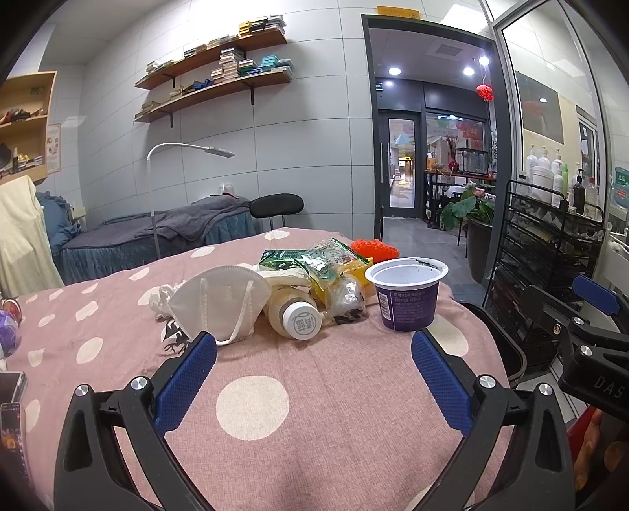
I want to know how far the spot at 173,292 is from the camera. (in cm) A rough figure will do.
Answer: Roughly 32 centimeters from the viewpoint.
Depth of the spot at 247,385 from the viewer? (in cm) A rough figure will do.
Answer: The depth is 20 centimeters.
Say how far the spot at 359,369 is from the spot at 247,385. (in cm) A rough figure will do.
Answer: roughly 10 centimeters
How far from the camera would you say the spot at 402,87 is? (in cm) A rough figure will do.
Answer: Approximately 336 centimeters.
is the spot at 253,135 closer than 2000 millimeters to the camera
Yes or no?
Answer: yes
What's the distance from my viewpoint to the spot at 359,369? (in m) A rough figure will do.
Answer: Roughly 0.20 meters.
